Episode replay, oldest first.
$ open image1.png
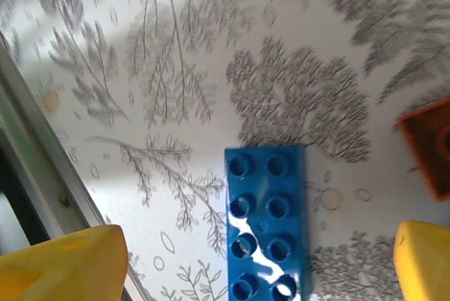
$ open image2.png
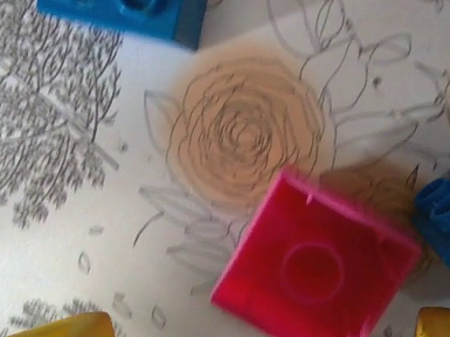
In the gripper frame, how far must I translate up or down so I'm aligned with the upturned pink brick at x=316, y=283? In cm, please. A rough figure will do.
1 cm up
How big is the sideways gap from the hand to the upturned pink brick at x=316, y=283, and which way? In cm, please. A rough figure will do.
1 cm right
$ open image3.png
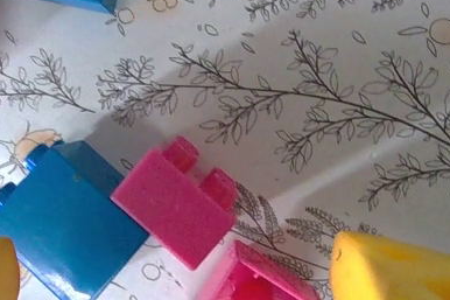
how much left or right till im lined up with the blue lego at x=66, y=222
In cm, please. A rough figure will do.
3 cm left
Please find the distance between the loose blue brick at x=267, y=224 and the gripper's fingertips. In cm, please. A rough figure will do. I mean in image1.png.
About 6 cm
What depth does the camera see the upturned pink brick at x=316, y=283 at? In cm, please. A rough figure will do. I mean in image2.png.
About 9 cm
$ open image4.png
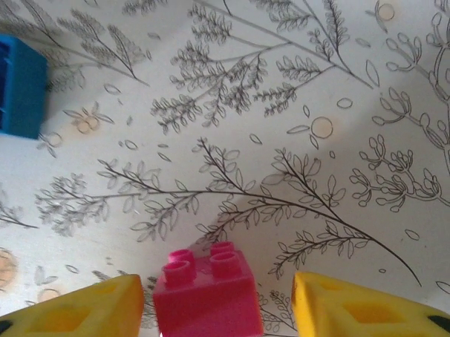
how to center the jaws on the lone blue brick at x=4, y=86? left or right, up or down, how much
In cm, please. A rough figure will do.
7 cm left, 6 cm up
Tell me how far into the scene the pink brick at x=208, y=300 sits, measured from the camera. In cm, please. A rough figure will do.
About 9 cm
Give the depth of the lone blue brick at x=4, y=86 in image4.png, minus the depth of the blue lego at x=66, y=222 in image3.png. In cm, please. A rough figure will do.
-3 cm
